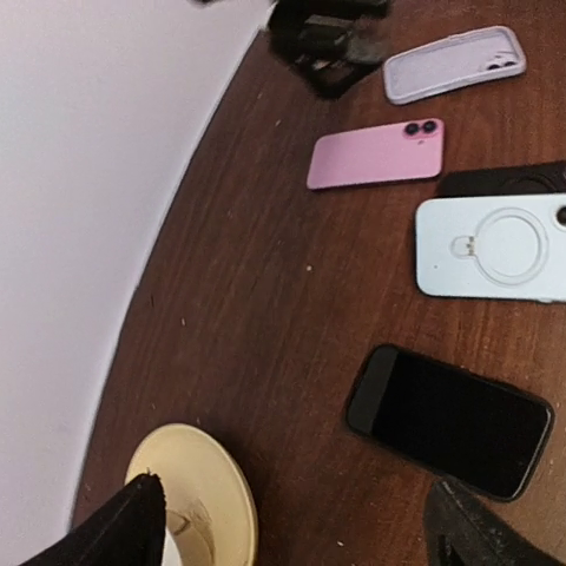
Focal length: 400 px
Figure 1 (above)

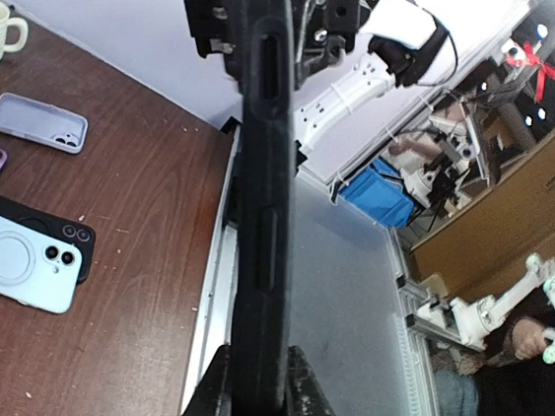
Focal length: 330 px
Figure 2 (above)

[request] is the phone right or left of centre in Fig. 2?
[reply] left
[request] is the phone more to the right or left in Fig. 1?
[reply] right
